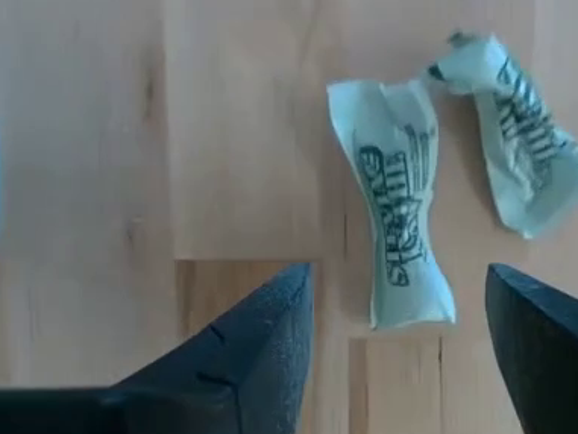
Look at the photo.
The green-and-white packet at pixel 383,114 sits 3.8 centimeters from the gripper's fingertips.
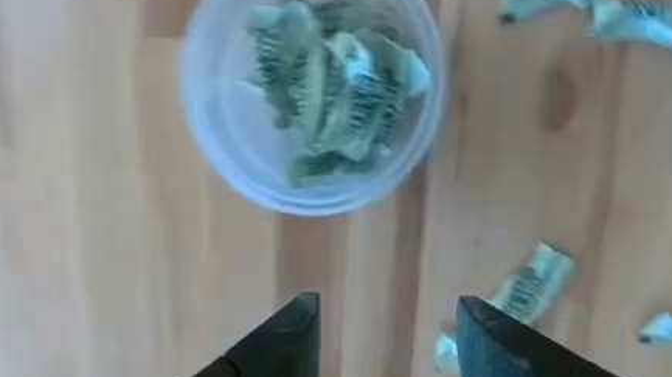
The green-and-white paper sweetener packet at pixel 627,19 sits 22.5 centimeters from the gripper's fingertips.
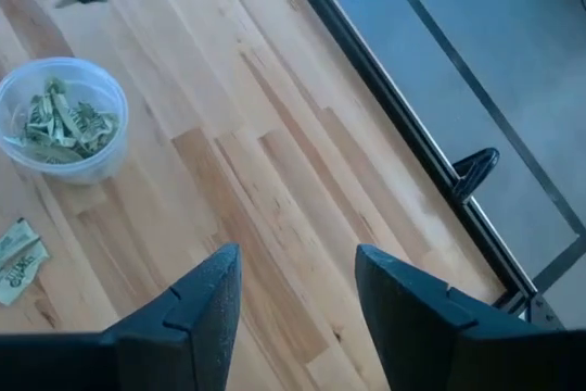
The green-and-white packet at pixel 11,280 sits 33.5 centimeters from the gripper's fingertips.
